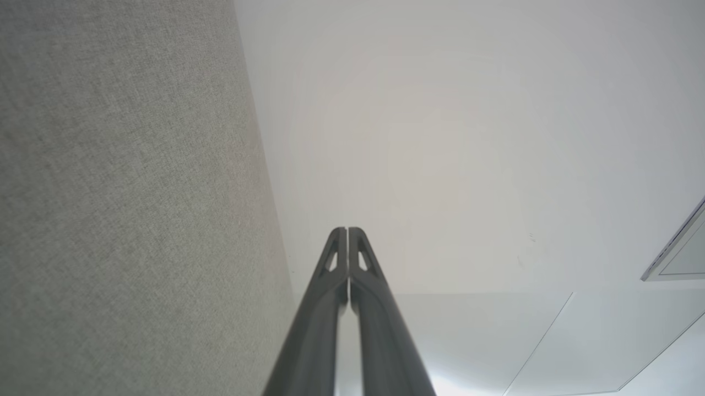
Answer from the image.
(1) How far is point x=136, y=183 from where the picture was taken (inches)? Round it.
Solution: The distance between the lens and point x=136, y=183 is 6 inches.
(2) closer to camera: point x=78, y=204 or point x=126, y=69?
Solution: Of the two, point x=78, y=204 and point x=126, y=69, the one nearest the camera is point x=78, y=204.
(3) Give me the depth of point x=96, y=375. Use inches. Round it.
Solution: The camera sees point x=96, y=375 at a depth of 5 inches.
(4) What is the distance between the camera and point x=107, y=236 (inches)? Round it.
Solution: In this image, the depth of point x=107, y=236 is roughly 6 inches.
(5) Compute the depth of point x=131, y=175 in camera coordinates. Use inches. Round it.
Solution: Along the camera's viewing axis, point x=131, y=175 is 6 inches out.
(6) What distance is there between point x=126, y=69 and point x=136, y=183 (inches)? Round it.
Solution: From point x=126, y=69 to point x=136, y=183 it is 3 inches.
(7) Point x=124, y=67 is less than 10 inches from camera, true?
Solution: yes
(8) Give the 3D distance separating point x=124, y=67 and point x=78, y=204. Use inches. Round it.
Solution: The estimated distance from point x=78, y=204 to point x=124, y=67 is 3 inches.
